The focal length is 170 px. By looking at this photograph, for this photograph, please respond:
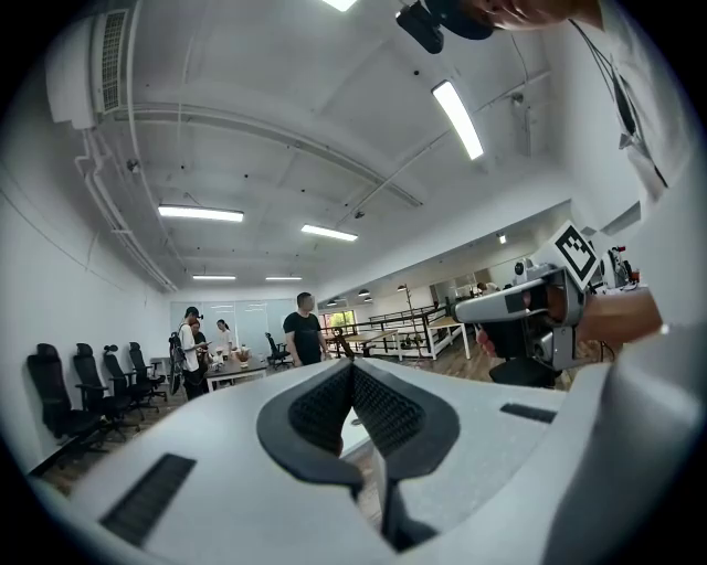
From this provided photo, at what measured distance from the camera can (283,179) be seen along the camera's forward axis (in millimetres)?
2459

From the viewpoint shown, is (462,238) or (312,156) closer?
(312,156)

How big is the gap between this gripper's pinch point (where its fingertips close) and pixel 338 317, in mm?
6063

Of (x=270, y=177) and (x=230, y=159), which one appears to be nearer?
(x=230, y=159)

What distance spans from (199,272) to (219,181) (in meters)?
3.832

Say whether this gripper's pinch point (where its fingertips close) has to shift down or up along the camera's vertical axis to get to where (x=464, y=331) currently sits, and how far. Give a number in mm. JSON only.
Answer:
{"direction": "down", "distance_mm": 915}

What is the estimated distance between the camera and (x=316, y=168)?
94.39 inches

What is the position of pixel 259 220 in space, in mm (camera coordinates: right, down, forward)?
(-2079, -1336, 3332)

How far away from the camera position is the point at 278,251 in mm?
5015

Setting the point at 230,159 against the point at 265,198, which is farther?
the point at 265,198

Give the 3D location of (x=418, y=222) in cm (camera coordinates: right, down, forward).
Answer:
(151.8, -132.2, 357.1)

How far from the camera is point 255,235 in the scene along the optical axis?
12.669 ft

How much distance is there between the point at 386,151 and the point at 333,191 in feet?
4.224

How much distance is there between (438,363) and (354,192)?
3.780 m

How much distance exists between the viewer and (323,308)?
5.991m

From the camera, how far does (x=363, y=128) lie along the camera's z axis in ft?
5.583

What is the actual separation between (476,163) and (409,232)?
2051mm

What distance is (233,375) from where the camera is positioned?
1.657 metres

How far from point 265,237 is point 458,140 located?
4691 mm

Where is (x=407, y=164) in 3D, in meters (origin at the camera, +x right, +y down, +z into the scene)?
(0.767, -1.604, 1.992)

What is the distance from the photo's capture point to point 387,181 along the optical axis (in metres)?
2.387

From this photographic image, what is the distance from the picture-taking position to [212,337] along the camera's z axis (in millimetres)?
4111

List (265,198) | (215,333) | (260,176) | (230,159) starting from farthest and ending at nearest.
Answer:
(215,333) → (265,198) → (260,176) → (230,159)

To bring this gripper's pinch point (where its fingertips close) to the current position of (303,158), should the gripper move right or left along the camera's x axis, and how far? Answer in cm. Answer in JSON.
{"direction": "left", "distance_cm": 75.0}

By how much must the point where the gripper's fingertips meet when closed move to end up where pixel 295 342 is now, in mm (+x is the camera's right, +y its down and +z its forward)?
(-676, 693, 1733)

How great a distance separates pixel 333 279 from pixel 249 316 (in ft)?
10.476

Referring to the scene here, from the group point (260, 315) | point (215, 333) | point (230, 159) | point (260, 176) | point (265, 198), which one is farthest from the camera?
point (260, 315)
